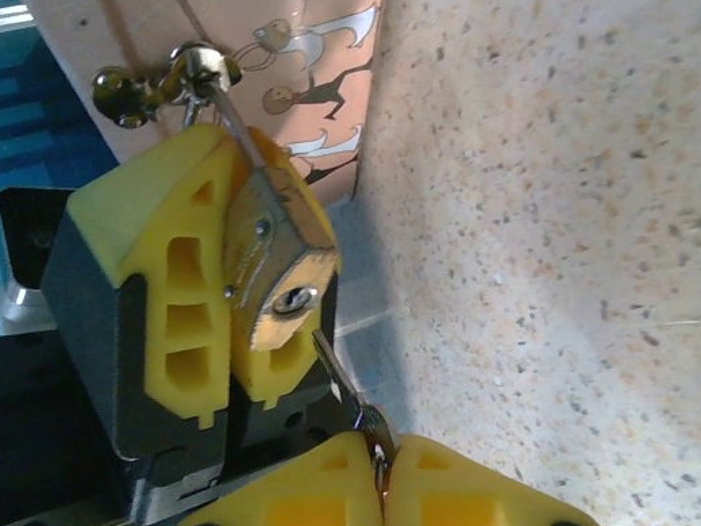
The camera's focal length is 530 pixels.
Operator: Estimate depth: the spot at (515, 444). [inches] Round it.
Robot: approximately 7 inches
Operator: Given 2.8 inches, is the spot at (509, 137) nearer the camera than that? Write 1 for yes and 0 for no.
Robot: 0
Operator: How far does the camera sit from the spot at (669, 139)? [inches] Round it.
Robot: approximately 3 inches
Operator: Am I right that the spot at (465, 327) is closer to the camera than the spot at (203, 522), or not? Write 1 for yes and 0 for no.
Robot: 0
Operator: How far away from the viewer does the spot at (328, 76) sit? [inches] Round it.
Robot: approximately 7 inches
